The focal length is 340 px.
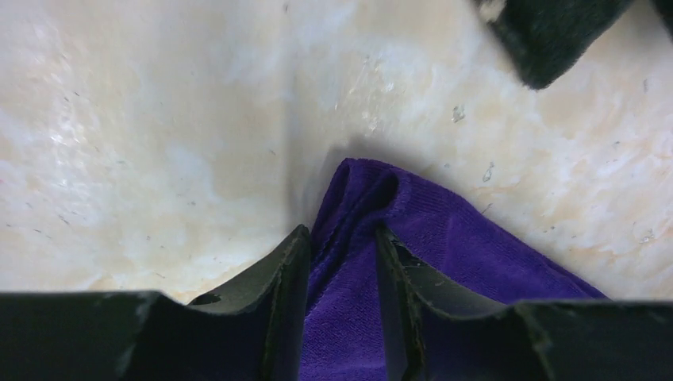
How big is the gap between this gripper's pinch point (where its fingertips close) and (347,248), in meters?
0.006

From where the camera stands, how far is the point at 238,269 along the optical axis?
0.505 feet

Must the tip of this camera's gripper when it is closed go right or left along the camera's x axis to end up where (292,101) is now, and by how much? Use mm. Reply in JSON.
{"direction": "left", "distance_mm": 18}

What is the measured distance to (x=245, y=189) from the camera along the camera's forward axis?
0.14 m

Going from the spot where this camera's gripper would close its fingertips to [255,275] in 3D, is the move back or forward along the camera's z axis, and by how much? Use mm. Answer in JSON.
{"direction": "back", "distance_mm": 59}

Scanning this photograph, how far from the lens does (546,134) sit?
0.538 ft

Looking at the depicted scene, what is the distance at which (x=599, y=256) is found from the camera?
0.723 ft

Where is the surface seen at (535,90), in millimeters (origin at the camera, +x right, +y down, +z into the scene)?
(83, -43, 145)

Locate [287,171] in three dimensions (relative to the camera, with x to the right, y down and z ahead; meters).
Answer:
(-0.022, -0.008, 0.139)

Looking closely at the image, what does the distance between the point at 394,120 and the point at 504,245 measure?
0.310ft

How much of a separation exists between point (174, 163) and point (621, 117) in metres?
0.21

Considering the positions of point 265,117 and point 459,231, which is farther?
point 459,231

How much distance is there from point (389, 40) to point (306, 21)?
3.1 cm

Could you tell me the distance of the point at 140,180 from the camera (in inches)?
4.94

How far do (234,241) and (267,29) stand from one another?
85 mm

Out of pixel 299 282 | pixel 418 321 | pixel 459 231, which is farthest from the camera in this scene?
pixel 459 231

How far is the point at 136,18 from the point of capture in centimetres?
10.3

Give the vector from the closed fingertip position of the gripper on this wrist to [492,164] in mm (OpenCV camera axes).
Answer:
(72, -32, 15)

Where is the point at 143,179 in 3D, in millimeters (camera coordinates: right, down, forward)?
(-73, -4, 126)

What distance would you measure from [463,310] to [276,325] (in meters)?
0.04

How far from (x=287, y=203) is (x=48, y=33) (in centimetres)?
9.4

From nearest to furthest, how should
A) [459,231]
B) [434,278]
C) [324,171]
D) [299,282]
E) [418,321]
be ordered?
[418,321] < [434,278] < [299,282] < [324,171] < [459,231]

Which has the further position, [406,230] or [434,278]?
[406,230]

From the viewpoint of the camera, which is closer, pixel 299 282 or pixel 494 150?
pixel 299 282

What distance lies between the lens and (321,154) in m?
0.14

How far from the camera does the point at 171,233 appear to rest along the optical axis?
0.14 meters

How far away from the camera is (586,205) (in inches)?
7.65
